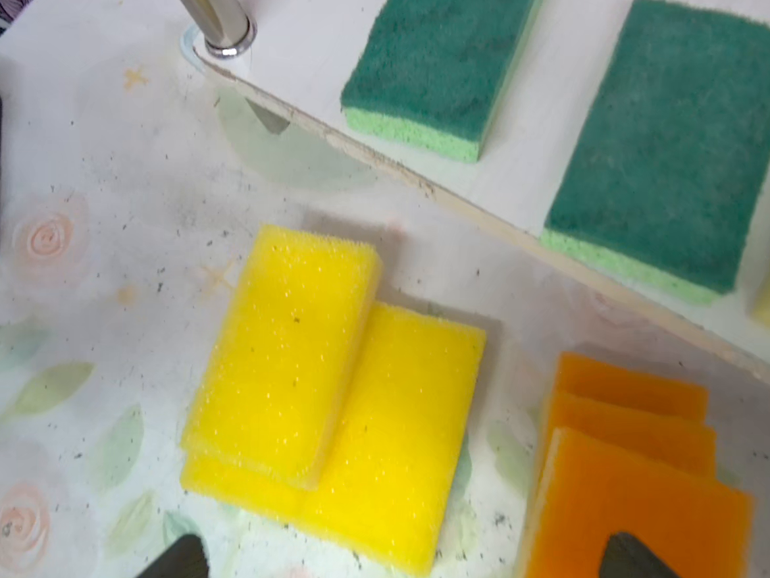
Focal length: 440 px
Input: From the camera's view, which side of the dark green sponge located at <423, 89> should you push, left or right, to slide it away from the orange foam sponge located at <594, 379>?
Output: right
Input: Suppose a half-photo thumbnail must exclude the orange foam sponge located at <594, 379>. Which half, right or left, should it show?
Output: left
